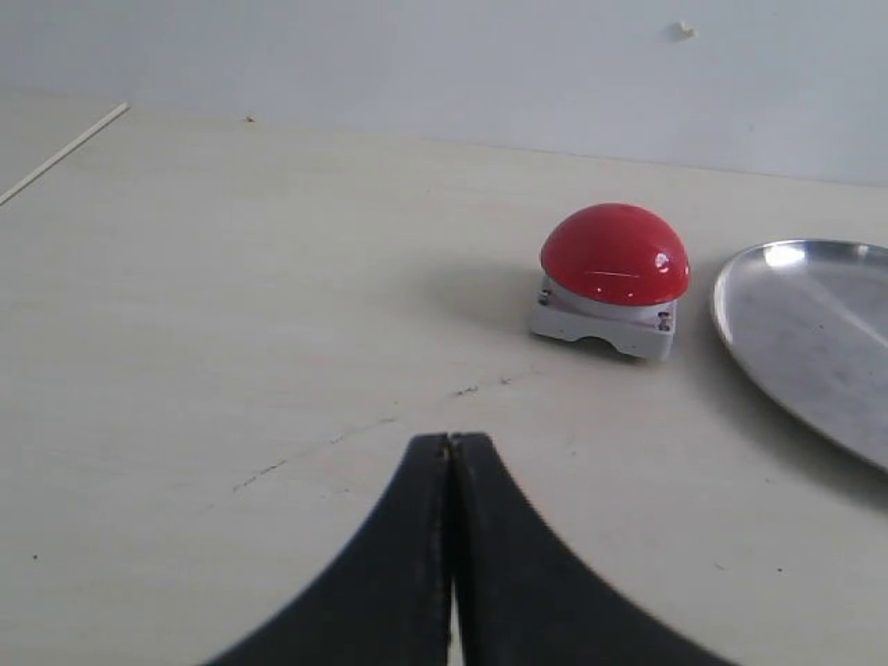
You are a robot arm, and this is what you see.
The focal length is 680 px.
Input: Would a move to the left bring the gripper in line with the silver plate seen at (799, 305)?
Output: no
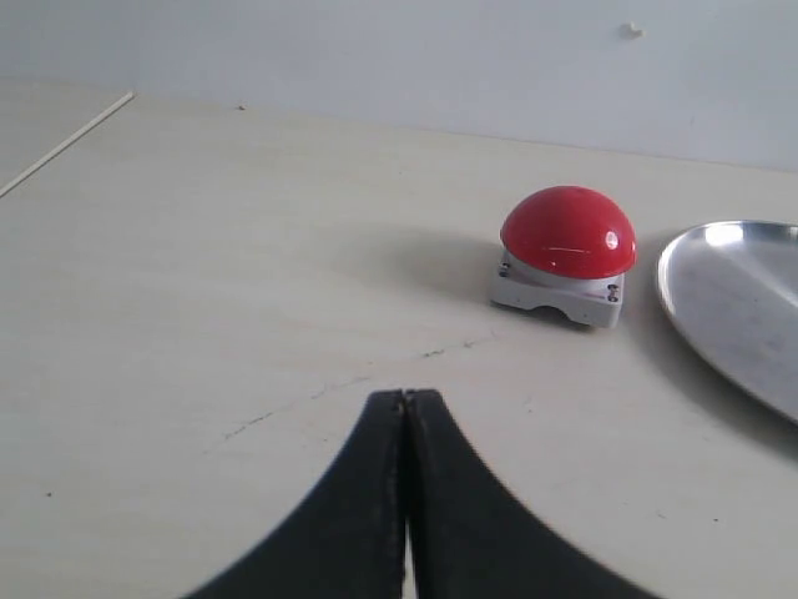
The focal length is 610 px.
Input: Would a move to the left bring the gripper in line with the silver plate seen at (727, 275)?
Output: no
